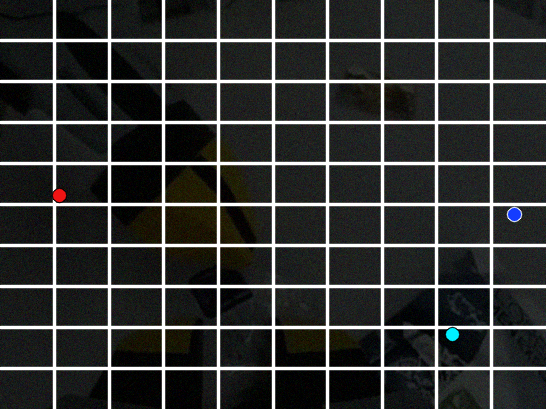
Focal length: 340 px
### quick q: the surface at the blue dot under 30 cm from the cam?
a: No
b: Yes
b: Yes

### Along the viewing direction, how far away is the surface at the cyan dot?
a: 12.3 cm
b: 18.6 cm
a: 12.3 cm

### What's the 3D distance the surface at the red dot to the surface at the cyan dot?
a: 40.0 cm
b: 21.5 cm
b: 21.5 cm

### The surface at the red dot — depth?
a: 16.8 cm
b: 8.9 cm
a: 16.8 cm

